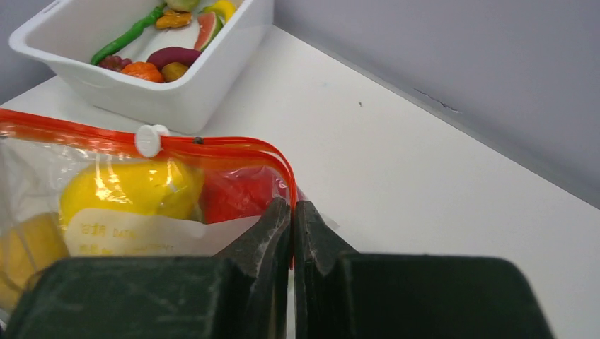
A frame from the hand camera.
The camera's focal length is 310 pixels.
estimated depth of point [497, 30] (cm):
44.9
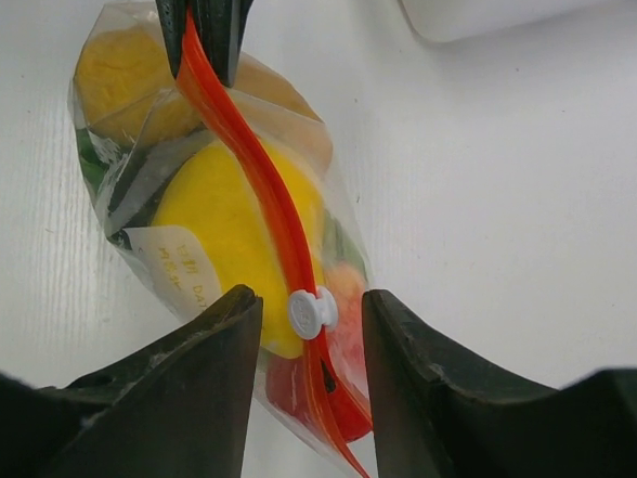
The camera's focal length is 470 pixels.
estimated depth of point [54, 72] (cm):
36.6
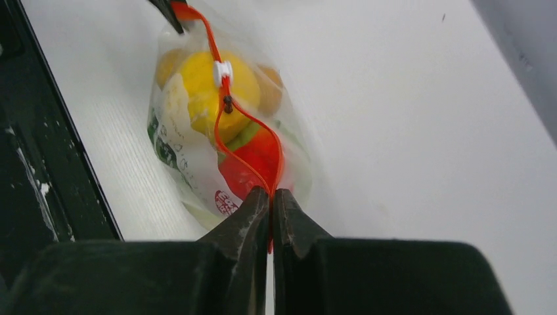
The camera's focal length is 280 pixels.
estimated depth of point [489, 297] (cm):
3.0
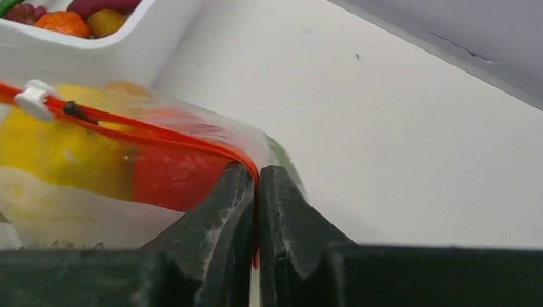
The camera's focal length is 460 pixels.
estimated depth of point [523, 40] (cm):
57.8
